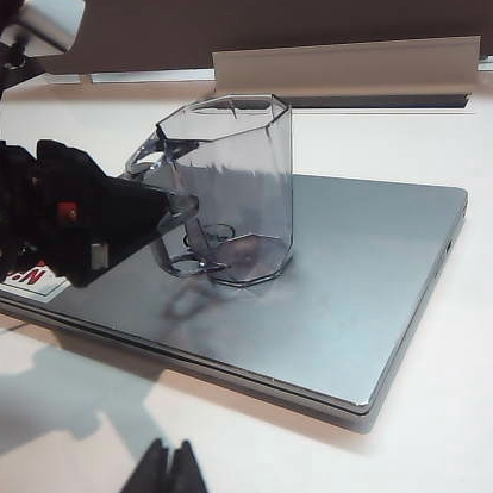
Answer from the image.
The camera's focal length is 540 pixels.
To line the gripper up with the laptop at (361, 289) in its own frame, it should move 9 cm right and 11 cm down.
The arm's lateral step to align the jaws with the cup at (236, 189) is 1 cm right.
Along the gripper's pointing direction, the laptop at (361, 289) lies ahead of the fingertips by 21 cm.
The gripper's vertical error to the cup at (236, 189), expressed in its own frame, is 5 cm down.
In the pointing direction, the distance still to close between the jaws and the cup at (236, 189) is 21 cm.
